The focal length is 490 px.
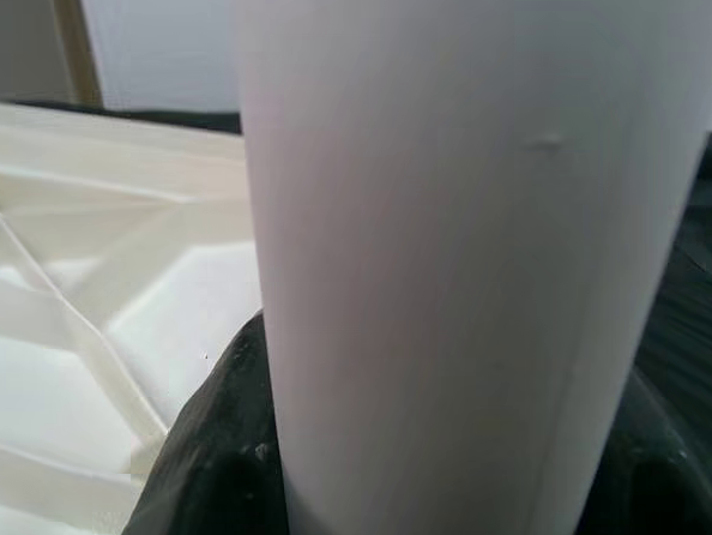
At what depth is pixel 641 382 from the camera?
6.4cm

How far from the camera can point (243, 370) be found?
0.217 feet

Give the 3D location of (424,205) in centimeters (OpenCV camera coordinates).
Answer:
(0.7, -0.6, 4.9)

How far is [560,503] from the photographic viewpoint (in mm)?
58

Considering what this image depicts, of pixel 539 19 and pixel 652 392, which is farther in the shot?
pixel 652 392

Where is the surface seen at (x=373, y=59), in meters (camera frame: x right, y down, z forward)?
(0.002, -0.020, 0.046)

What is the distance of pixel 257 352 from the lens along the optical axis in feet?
0.23

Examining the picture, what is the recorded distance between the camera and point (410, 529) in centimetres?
5.6

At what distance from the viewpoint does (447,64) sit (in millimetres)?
44

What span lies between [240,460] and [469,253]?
3.5 centimetres

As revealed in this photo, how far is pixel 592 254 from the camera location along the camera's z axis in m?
0.05

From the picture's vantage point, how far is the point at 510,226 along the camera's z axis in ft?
0.16

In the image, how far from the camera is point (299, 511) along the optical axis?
0.06m

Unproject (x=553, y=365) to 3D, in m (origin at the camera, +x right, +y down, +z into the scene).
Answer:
(0.022, 0.011, 0.055)

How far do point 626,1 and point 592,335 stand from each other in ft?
0.11

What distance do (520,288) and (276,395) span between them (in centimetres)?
3.2

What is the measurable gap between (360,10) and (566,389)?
1.84 inches

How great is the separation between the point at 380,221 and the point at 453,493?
0.03 metres
